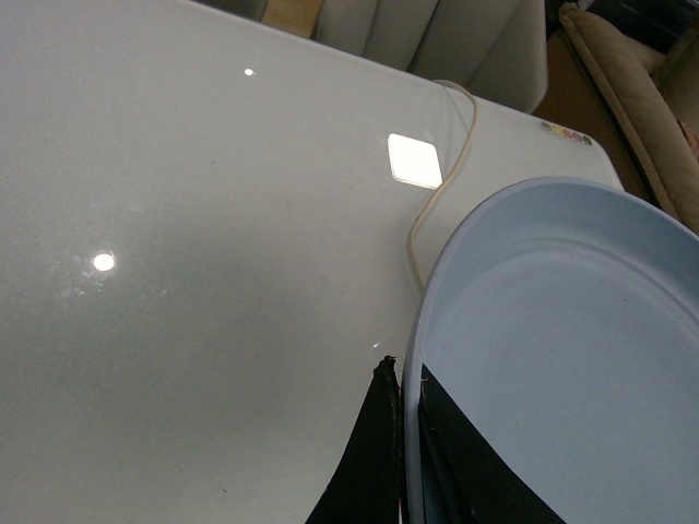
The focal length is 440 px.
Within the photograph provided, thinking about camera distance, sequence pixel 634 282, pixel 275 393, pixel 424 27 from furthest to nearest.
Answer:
pixel 424 27 → pixel 275 393 → pixel 634 282

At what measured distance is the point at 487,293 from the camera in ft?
0.456

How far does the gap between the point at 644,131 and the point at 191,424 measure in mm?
1370

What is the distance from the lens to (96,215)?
1.244 ft

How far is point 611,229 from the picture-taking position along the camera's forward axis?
0.164 meters

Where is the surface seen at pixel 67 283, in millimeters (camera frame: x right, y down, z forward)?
(-224, 12, 343)

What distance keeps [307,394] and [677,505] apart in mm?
287

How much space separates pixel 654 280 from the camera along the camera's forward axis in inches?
6.85

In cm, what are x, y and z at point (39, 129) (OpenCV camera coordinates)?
(-28.6, -12.8, 39.9)

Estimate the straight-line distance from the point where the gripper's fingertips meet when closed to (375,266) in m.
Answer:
0.379

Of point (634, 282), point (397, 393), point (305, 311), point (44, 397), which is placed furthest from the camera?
point (305, 311)

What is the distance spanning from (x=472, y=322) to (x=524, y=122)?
2.464ft

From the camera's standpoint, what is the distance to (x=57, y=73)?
437 millimetres

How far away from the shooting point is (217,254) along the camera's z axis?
40.9 centimetres

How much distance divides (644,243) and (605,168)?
0.769m

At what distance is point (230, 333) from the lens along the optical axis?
0.377m

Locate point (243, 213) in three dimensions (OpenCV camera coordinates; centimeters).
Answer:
(-10.8, -5.6, 44.4)

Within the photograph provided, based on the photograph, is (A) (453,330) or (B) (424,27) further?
(B) (424,27)

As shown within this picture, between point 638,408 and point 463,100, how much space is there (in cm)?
67.3

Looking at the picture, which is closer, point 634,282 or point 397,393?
point 397,393

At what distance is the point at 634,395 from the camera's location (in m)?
0.147

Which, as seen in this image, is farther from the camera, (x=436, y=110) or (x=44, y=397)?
(x=436, y=110)

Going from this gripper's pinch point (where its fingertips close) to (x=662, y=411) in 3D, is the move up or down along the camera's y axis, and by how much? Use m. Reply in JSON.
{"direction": "down", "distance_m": 0.028}

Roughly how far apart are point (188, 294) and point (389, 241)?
23.1 centimetres

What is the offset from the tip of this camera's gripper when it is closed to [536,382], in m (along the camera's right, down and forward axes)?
(0.048, 0.014, 0.031)

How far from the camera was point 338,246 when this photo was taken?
473mm

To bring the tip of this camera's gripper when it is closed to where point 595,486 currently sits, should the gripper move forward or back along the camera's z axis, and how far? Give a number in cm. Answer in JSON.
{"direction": "forward", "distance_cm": 2.2}
